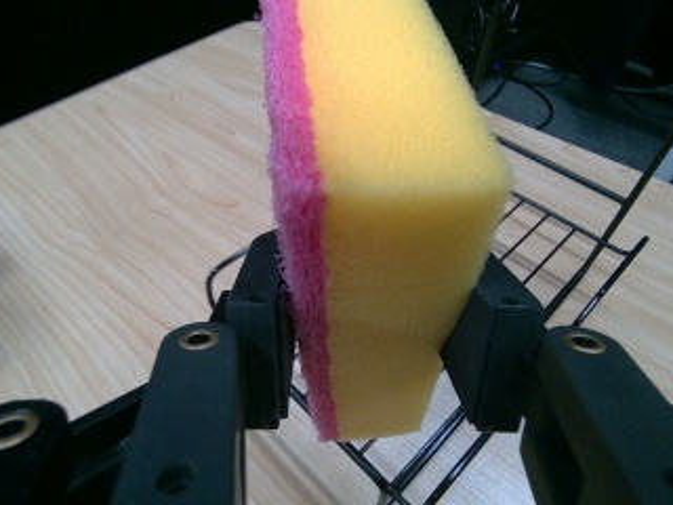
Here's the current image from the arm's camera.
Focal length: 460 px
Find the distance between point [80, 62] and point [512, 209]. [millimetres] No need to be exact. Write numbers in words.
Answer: six hundred one millimetres
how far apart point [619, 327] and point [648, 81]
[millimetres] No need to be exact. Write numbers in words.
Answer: one thousand eight hundred thirty-seven millimetres
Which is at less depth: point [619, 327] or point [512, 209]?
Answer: point [619, 327]
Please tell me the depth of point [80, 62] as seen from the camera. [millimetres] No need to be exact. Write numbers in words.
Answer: six hundred sixteen millimetres
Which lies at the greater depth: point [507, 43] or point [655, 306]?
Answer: point [507, 43]
